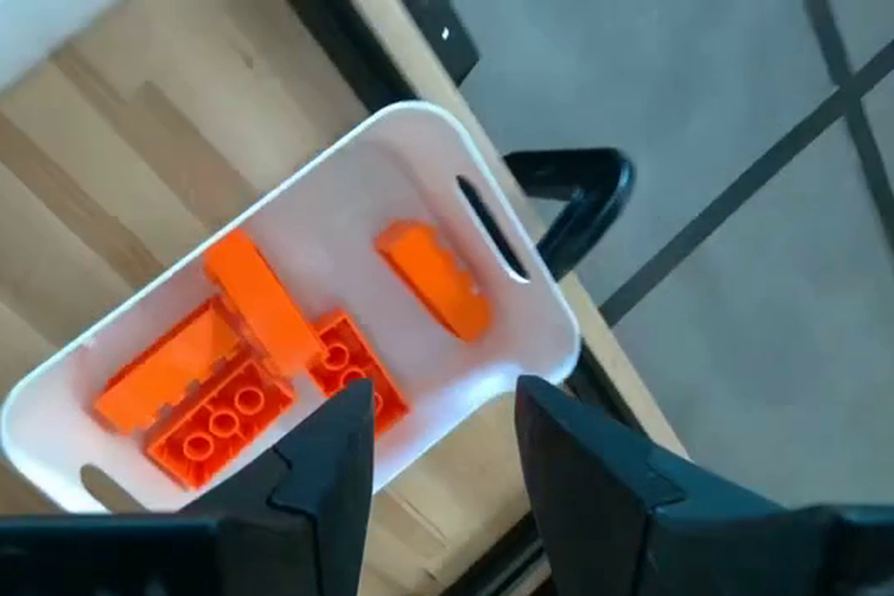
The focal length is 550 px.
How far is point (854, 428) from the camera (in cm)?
179.3
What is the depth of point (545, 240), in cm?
28.9
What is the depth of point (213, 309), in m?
0.237
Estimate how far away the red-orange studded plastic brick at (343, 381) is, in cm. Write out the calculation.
Physical size ≈ 3.1 cm
Edges: (325, 394), (377, 359)
Apparent size = sqrt((377 - 325)^2 + (394 - 359)^2) = 63 px
Distance from the camera = focal length * physical size / apparent size = 550 * 3.1 / 63 = 27.1 cm
